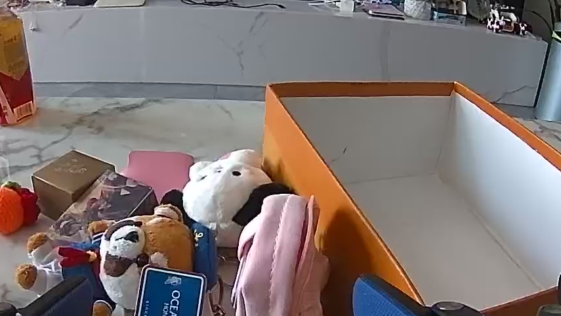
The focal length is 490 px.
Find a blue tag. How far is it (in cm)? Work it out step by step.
Location: (168, 303)
Edge pixels: (137, 304), (200, 315)
Span in pixels = sqrt((200 - 137)**2 + (315 - 304)**2) = 64 px
True span ~ 3.7 cm
Distance = focal length * true span / span in pixels = 490 * 3.7 / 64 = 28.3 cm
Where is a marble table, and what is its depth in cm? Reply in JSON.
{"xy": [106, 120], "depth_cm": 62.8}
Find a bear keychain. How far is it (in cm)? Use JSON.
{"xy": [139, 245], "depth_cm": 28.5}
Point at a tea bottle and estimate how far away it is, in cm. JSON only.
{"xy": [5, 67], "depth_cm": 57.1}
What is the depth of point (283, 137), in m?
0.380
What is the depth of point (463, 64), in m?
1.755
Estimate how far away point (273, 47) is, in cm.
176.7
